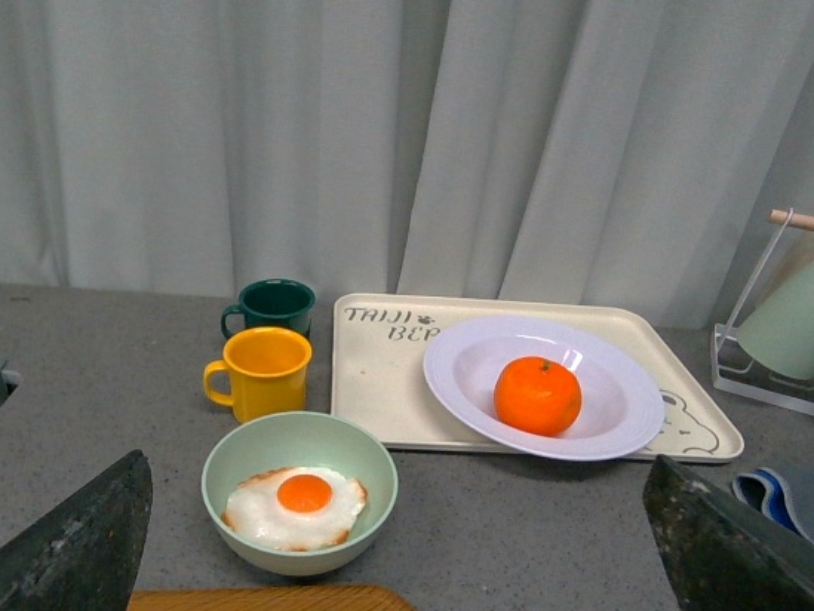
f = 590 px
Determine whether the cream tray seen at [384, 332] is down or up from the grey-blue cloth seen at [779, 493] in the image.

up

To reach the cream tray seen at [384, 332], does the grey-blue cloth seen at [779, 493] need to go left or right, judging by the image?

left

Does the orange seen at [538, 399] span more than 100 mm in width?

no

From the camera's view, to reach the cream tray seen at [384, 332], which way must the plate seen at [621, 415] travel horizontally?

left

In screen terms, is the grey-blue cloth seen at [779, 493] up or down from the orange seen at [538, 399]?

down

